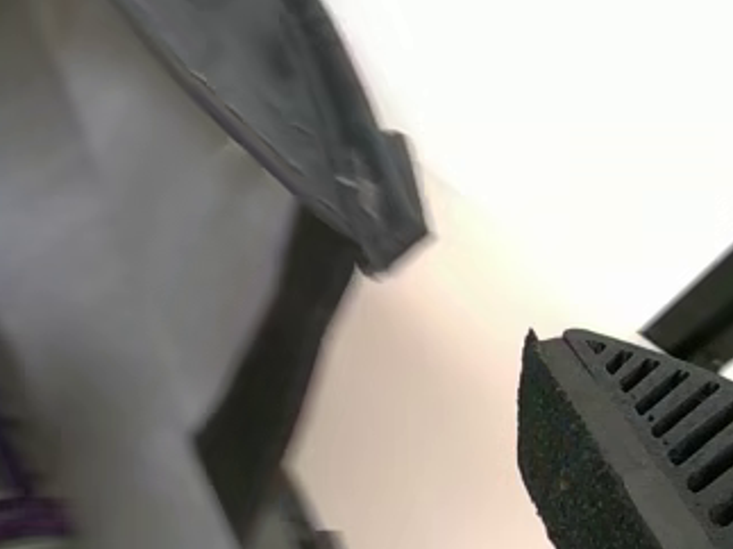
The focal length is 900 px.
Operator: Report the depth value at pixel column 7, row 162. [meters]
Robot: Approx. 0.352 meters
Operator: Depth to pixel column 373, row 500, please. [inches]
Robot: Approx. 13.2 inches
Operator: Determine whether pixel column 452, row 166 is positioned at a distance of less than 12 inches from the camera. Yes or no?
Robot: No
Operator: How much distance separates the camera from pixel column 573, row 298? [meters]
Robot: Approx. 0.433 meters
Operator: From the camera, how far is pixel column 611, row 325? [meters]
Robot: Approx. 0.434 meters
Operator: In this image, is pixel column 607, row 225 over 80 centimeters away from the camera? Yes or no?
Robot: No
